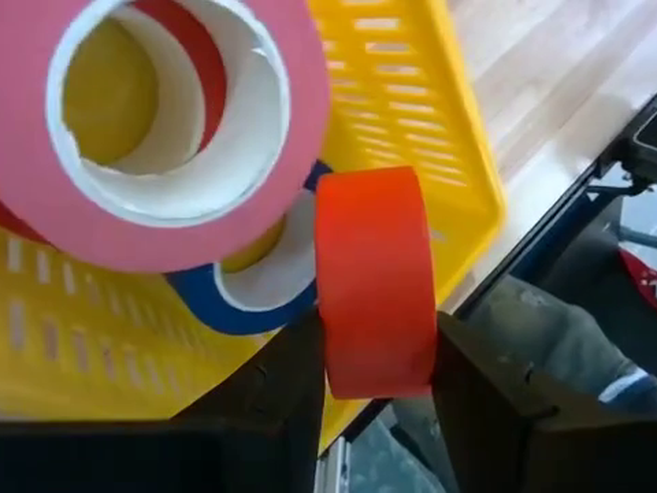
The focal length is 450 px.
### In image pixel coordinates, with x growing rightward, does the blue roll at x=245, y=301 have a larger x value than the red tape roll at x=377, y=299?
1. no
2. yes
1. no

### From the camera, which is not to the left of the other, the red tape roll at x=377, y=299 or the blue roll at x=245, y=301?
1. the blue roll
2. the red tape roll
2. the red tape roll

### If the photo were flipped upside down, which of the blue roll at x=245, y=301 or the pink tape roll at x=148, y=218 would end up nearer the top edge?
1. the blue roll
2. the pink tape roll
1. the blue roll

### Cropping away the upper part of the picture bit by bit, which of the pink tape roll at x=148, y=218 or the red tape roll at x=377, y=299 is the last to remain?
1. the red tape roll
2. the pink tape roll
1. the red tape roll

